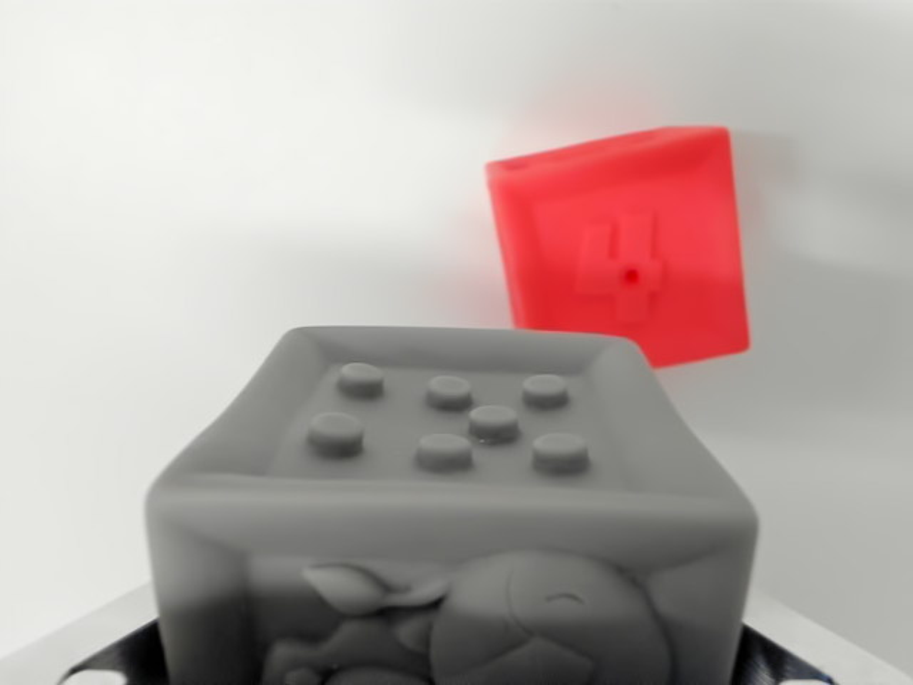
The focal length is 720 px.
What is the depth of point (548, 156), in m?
0.20
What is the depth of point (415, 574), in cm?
7.0
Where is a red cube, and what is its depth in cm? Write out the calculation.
Pixel: (619, 227)
Edges: (507, 272), (738, 234)
Span in the image = √((738 - 507)² + (272 - 234)²) = 234 px
Physical span ≈ 5.5 cm
Depth = focal length × physical span / span in the image = 720 × 5.5 / 234 = 16.9 cm
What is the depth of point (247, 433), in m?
0.08
